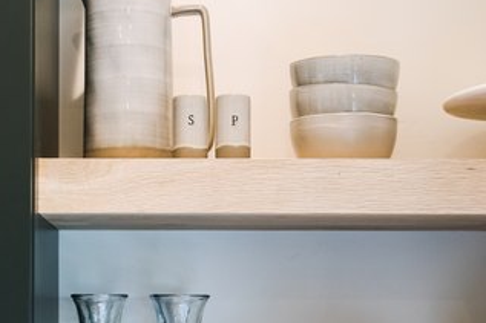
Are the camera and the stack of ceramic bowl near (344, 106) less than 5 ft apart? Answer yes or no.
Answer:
No.
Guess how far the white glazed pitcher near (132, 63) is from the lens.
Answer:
6.3 ft.
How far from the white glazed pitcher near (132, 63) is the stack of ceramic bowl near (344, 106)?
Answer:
0.9 ft.
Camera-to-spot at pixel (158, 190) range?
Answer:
6.1 ft.
